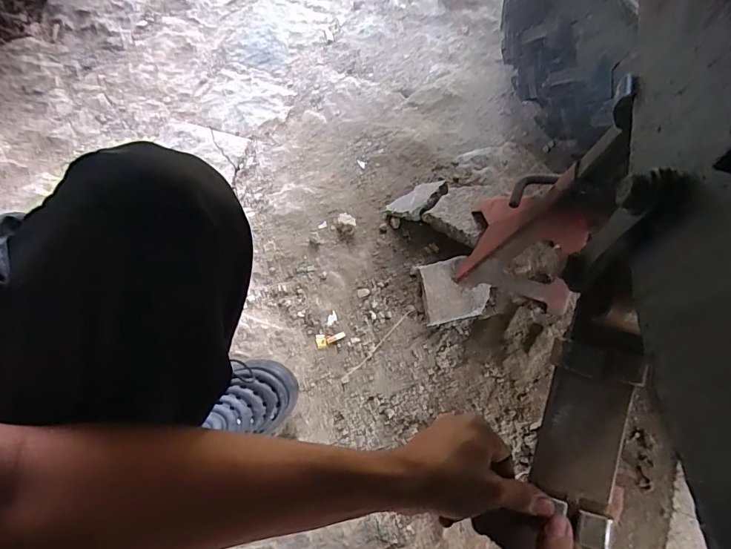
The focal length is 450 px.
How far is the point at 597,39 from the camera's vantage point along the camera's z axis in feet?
2.173

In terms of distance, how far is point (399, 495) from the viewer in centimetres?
31.8

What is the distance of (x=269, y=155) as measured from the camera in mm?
869

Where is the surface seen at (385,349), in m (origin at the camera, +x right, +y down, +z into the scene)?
(0.031, 0.120, 0.710)

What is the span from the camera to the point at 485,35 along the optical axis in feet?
3.291

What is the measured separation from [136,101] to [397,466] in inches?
35.20

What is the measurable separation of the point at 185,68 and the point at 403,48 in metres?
0.472

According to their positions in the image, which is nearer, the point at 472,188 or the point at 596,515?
the point at 596,515

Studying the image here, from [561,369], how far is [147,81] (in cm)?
94.5

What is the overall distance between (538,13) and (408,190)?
0.357 meters

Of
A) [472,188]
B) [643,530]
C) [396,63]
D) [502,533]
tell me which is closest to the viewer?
[502,533]

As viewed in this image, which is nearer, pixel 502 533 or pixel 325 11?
pixel 502 533

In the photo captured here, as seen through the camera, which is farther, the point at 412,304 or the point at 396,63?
the point at 396,63

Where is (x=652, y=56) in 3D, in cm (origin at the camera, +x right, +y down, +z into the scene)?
(24.0, -18.3, 37.4)

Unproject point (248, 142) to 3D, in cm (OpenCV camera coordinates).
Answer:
(-22.7, -25.7, 86.8)

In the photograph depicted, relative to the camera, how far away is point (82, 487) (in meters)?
0.261

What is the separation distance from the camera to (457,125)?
91.4 cm

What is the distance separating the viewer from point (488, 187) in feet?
2.628

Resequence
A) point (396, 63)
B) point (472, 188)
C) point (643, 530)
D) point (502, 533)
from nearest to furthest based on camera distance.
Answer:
point (502, 533), point (643, 530), point (472, 188), point (396, 63)

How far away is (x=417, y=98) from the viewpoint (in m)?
0.936

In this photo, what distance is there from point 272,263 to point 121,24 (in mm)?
648

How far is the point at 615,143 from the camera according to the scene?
1.450 ft

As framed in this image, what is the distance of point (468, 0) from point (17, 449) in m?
1.173
